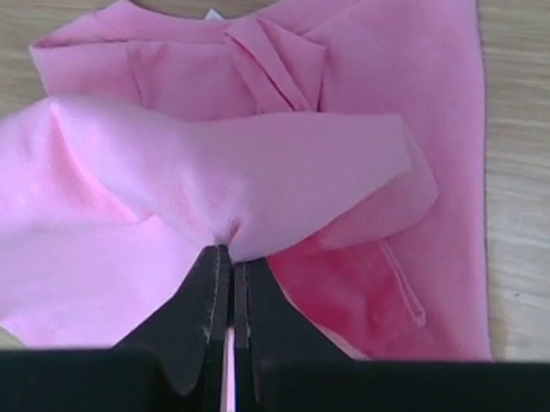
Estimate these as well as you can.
* **straight-line distance the spot at pixel (186, 298) to the spot at pixel (60, 250) (cm):** 11.3
* **the spot at pixel (153, 234) camera distance (cm):** 17.7
* **farther item, the spot at pixel (253, 144) vs the spot at pixel (60, 250):** spot at pixel (60, 250)
* **camera depth of the spot at pixel (186, 298) (cm):** 10.4
* **est. distance the spot at pixel (97, 216) to the spot at pixel (88, 189) (cm):** 0.9
* **the spot at pixel (97, 216) distance from viewpoint (cm):** 18.3
* **distance the spot at pixel (153, 234) to the spot at pixel (253, 144) (cm):** 4.0
* **the spot at pixel (88, 189) depth (cm):** 18.0
